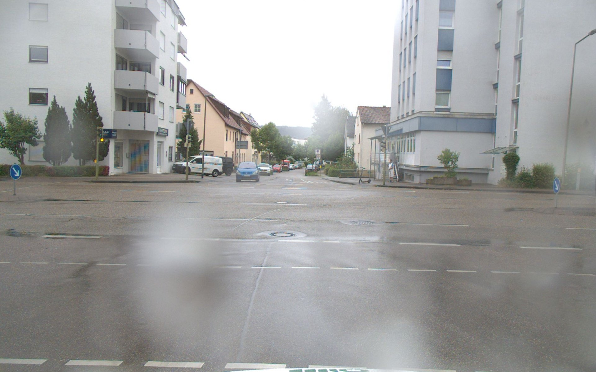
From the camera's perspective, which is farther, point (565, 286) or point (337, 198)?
point (337, 198)

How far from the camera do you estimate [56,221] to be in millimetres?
14972

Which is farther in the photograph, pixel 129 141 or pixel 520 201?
pixel 129 141

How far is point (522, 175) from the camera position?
30483mm

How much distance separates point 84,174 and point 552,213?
1072 inches

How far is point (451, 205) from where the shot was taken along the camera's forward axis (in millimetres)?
21312

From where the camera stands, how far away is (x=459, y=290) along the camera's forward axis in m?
7.36

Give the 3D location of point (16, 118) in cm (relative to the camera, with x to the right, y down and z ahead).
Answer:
(-1970, -422, 3444)

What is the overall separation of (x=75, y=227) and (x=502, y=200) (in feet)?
59.6

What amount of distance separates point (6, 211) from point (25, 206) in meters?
1.60

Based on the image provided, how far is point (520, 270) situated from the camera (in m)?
9.05

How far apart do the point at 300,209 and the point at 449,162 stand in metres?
17.6

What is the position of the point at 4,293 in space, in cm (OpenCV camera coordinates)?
(-413, 146, 695)

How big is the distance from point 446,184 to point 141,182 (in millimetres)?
19646

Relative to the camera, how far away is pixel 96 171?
109 ft

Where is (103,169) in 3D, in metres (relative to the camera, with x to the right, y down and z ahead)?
(-13.46, -0.86, 33.85)

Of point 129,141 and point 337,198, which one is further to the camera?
point 129,141

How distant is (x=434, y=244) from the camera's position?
12.3 metres

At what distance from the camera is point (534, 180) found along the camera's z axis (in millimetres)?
30278

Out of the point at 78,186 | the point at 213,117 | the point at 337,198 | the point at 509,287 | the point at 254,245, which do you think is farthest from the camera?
the point at 213,117

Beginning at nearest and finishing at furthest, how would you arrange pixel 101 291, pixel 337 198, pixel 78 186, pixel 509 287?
pixel 101 291 → pixel 509 287 → pixel 337 198 → pixel 78 186

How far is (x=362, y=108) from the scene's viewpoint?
77.7 metres

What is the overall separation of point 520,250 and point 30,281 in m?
9.98
